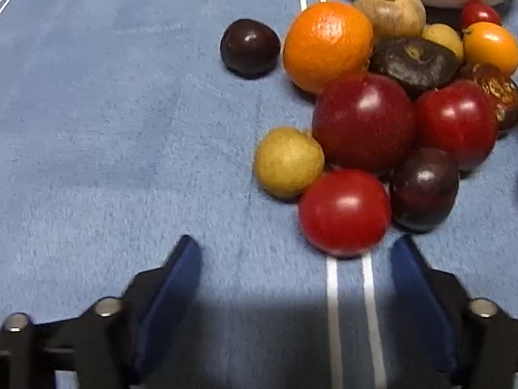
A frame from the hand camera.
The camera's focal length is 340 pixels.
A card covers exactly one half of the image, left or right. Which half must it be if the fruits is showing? Left.
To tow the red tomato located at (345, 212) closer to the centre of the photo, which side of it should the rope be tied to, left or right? Left.
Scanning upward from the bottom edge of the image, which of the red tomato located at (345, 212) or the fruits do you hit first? The red tomato.
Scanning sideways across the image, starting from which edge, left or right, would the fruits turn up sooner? Right.
